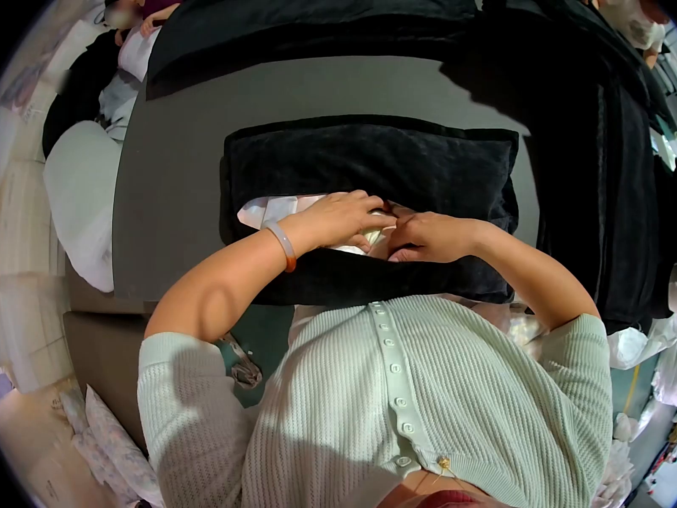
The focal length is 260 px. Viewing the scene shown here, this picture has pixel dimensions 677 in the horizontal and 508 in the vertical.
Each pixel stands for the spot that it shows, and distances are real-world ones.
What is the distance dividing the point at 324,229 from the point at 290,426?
22.7 centimetres

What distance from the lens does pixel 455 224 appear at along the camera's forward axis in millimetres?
277

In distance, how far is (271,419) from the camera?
0.597 ft

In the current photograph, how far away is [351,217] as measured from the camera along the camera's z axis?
13.76 inches

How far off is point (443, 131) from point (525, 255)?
0.278 meters

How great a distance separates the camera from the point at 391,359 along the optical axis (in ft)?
0.779

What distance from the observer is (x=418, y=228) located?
29.1 centimetres

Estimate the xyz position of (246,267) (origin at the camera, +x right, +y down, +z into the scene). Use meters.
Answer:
(-0.096, 0.013, 0.259)

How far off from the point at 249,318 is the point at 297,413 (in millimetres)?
1321

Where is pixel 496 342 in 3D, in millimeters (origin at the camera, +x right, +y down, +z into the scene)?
(168, 94, 229)

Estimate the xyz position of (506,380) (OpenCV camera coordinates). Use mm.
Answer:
(156, 117, 184)

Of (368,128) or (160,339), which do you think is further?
(368,128)

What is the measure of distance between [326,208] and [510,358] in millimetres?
292

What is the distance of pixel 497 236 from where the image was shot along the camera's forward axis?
10.00 inches

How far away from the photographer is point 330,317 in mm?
374

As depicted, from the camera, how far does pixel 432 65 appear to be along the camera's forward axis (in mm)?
482

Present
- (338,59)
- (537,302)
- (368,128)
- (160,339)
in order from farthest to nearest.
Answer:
(338,59) → (368,128) → (537,302) → (160,339)

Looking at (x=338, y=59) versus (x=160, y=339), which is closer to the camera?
(x=160, y=339)

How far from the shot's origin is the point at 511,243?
248 millimetres

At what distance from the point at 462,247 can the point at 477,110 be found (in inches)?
17.03

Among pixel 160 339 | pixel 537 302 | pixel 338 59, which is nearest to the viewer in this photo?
pixel 160 339

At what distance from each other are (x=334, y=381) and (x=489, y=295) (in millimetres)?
352
